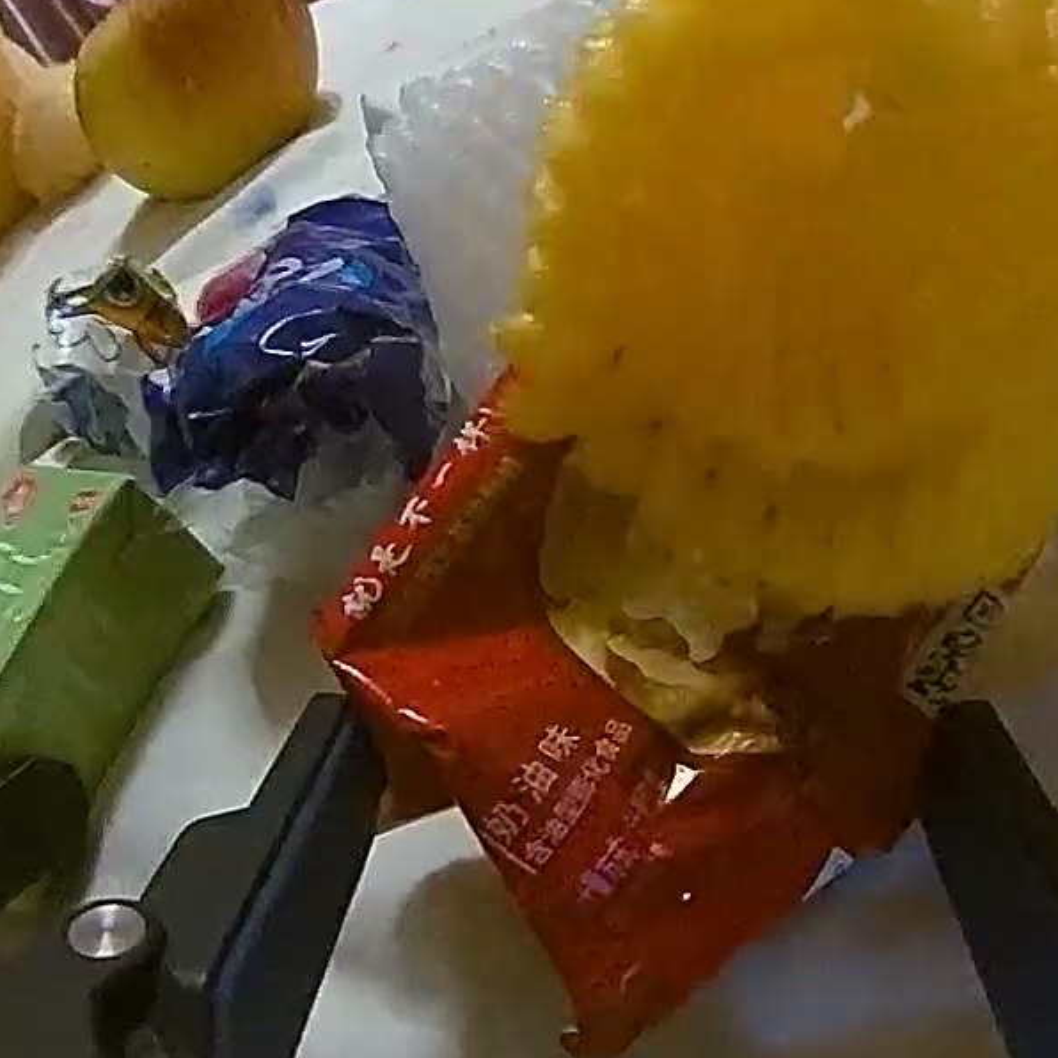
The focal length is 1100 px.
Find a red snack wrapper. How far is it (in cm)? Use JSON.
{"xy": [643, 860], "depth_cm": 10.1}
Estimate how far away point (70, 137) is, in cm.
44.7
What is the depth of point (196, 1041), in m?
0.07
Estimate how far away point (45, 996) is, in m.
0.06
